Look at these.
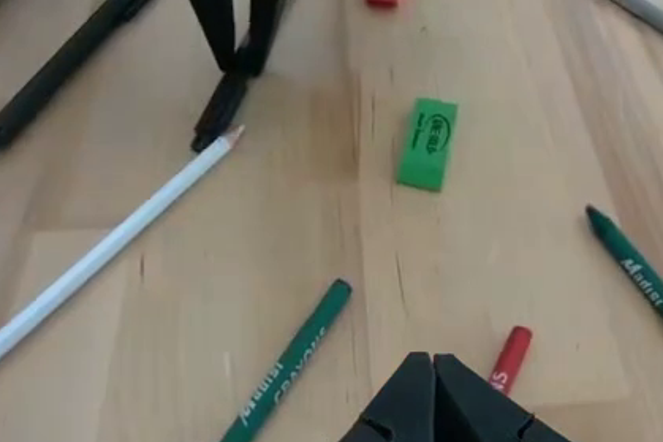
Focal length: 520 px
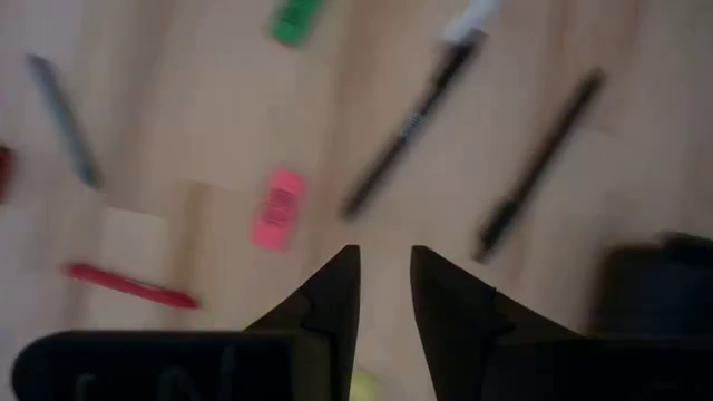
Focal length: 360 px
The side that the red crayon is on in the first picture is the right.
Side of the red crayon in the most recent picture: left.
